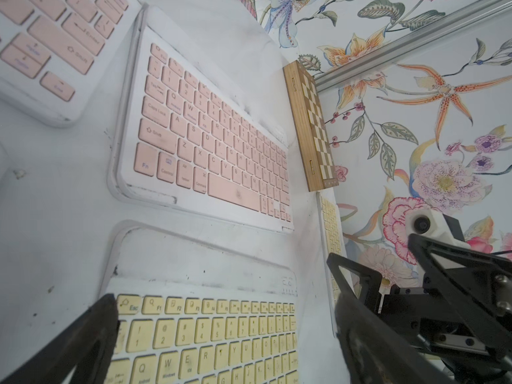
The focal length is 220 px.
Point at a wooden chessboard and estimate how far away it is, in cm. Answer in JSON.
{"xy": [300, 81], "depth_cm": 42.9}
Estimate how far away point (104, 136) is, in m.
0.136
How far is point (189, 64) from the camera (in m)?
0.198
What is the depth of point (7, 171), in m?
0.098
